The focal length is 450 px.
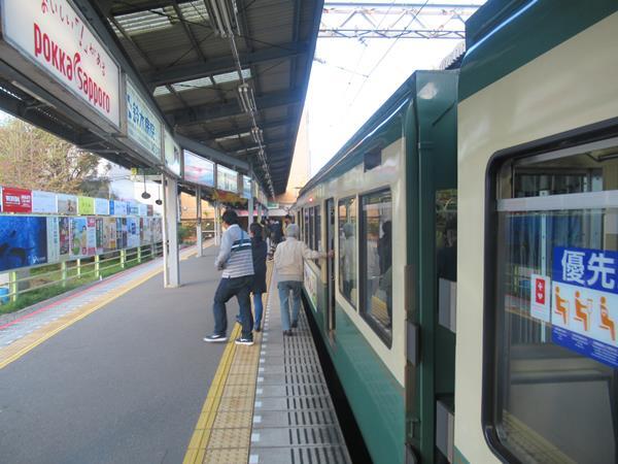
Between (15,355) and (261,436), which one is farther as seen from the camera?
(15,355)

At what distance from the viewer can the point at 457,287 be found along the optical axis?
157 centimetres

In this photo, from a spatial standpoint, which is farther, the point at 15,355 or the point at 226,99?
the point at 226,99

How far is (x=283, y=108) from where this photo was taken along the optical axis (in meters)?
11.3

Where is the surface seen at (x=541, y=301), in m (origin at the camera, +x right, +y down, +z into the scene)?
(0.62, 0.19, 1.21)

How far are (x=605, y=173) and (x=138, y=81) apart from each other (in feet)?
19.1

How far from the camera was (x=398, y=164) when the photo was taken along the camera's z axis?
2.06 meters

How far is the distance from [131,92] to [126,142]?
638 millimetres

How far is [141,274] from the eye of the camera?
12.7 m

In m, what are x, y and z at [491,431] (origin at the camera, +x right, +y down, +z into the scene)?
(0.55, 0.60, 1.37)

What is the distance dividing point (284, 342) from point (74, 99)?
12.4 ft

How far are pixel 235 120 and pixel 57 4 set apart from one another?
28.0 ft

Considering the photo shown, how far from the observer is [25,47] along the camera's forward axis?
2.51 m

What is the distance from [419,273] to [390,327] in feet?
1.70

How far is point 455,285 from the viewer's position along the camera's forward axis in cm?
170

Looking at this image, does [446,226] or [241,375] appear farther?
[241,375]

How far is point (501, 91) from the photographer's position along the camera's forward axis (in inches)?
50.9

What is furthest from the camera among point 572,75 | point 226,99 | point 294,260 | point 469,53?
point 226,99

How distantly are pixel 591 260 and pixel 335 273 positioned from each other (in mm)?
3214

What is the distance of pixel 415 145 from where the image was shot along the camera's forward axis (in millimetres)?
1926

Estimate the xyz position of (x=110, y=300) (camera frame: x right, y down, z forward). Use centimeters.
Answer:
(-388, 134, 883)

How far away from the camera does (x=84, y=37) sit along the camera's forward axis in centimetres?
358

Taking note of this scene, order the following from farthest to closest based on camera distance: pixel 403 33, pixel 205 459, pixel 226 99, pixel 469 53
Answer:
pixel 403 33
pixel 226 99
pixel 205 459
pixel 469 53
